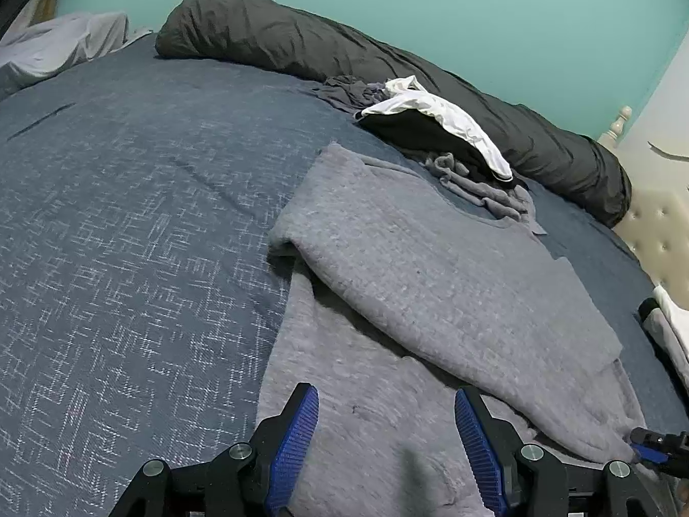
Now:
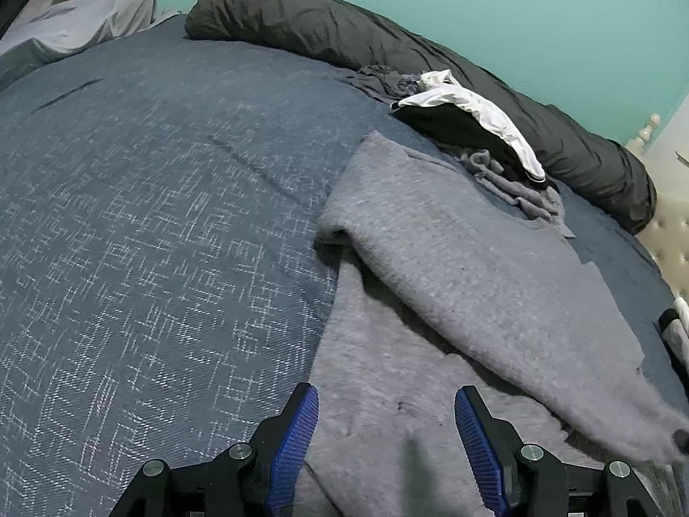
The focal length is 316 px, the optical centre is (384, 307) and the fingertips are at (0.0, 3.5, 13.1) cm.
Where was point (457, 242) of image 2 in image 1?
[413, 246]
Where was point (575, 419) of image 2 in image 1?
[537, 418]
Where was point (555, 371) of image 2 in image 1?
[516, 368]
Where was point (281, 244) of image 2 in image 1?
[236, 259]
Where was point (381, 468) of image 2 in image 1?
[330, 470]
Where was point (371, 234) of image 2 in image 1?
[318, 243]
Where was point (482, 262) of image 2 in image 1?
[440, 264]
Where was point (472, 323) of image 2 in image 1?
[424, 325]
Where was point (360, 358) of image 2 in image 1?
[308, 364]
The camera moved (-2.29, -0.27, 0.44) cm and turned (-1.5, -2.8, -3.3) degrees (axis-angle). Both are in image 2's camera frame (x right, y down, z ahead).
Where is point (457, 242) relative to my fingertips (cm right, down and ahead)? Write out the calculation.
Match in image 1: (413, 246)
Lens distortion: too large to triangulate
Estimated depth ≈ 27.5 cm
Right of the camera ≈ 6.5 cm
Down from the camera ≈ -5.8 cm
From the fingertips = (right, down, depth) − fingertips = (6.5, -5.8, 27.5) − (0.0, 3.5, 13.1) = (6.5, -9.3, 14.4) cm
If I closed now, would that point be between the fingertips? no
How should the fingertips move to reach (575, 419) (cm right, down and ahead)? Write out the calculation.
Match in image 1: (537, 418)
Lens distortion: too large to triangulate
Estimated depth ≈ 20.7 cm
Right of the camera ≈ 15.2 cm
Down from the camera ≈ 9.0 cm
From the fingertips = (right, down, depth) − fingertips = (15.2, 9.0, 20.7) − (0.0, 3.5, 13.1) = (15.2, 5.5, 7.6) cm
If I closed now, would that point be between the fingertips? no
